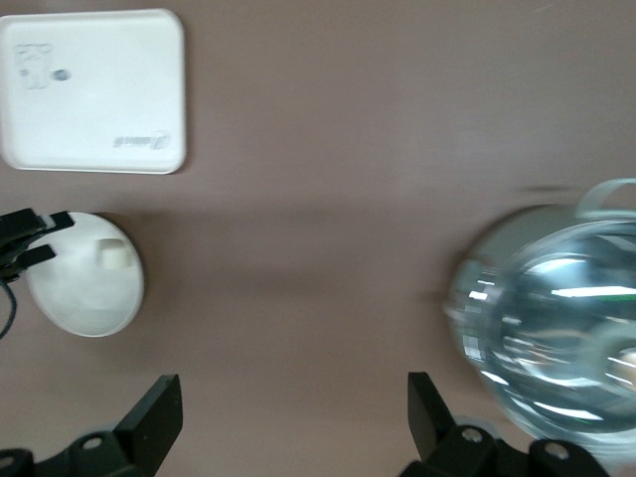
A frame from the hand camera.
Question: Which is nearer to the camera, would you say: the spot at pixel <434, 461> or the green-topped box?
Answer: No green-topped box in view, so I can't say.

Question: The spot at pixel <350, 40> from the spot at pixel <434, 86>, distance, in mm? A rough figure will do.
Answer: 121 millimeters

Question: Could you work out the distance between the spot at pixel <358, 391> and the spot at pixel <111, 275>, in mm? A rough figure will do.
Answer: 418 millimeters

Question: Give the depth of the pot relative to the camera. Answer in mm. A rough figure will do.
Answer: 439 millimeters

